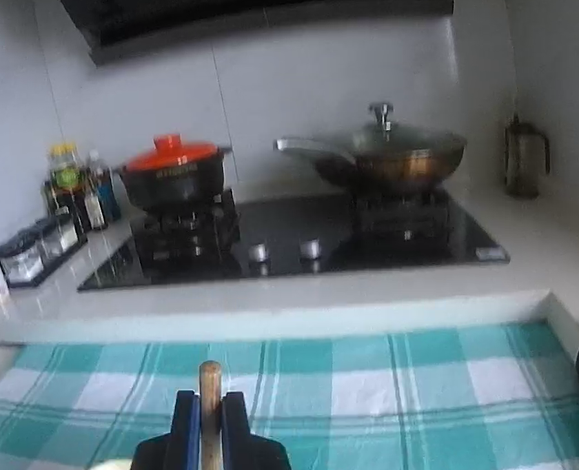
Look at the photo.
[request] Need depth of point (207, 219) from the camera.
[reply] around 83.3 cm
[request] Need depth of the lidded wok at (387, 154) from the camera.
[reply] around 67.1 cm
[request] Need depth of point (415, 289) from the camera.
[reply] around 58.7 cm
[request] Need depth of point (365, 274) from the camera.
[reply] around 64.5 cm
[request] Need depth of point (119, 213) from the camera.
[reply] around 112.4 cm
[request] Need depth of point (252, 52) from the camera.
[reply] around 100.2 cm
